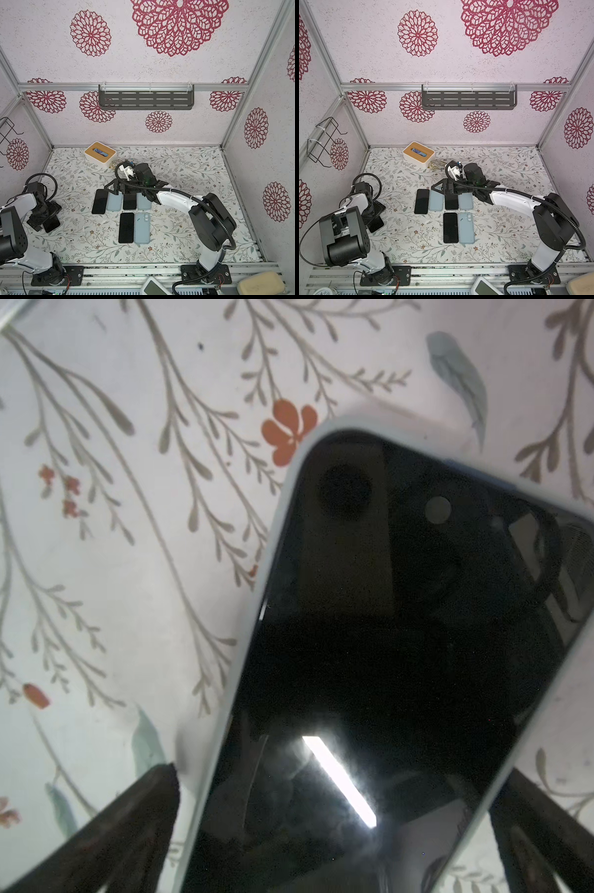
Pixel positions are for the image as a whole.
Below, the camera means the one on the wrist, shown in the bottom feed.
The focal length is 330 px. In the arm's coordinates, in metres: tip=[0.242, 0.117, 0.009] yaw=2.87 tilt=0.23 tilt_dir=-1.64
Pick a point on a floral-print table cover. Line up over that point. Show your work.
Floral-print table cover: at (39, 556)
Going straight down, the gripper lands at: (338, 781)
Offset right in the picture ≈ -0.077 m
Offset up in the picture ≈ 0.060 m
Picture right, in the arm's axes = (cos(yaw), sin(yaw)) = (cos(2.87), sin(2.87)) = (-0.963, 0.268)
Picture up, in the arm's axes = (-sin(yaw), cos(yaw)) = (-0.268, -0.963)
Move = offset right × picture right + offset up × picture up = -0.077 × (-0.963, 0.268) + 0.060 × (-0.268, -0.963) = (0.058, -0.078) m
Target = tip + move = (0.242, 0.117) + (0.058, -0.078) = (0.300, 0.039) m
Distance to move = √(0.058² + (-0.078)²) = 0.097 m
Lined up before moving (within 0.02 m)? 0.097 ≥ 0.02, so no
